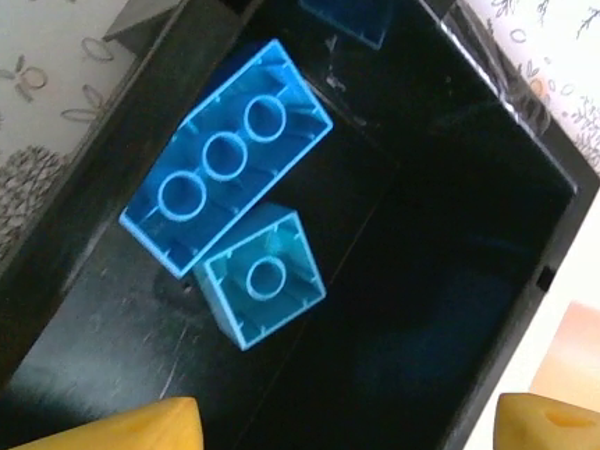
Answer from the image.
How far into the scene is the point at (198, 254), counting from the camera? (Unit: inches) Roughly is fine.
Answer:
6 inches
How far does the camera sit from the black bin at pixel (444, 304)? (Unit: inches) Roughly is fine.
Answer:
6 inches
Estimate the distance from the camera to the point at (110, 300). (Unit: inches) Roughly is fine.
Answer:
6 inches
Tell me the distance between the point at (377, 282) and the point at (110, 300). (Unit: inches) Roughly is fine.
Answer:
3 inches
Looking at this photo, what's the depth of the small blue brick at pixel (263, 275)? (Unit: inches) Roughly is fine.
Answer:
7 inches
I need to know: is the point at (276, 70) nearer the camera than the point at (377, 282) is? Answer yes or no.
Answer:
yes
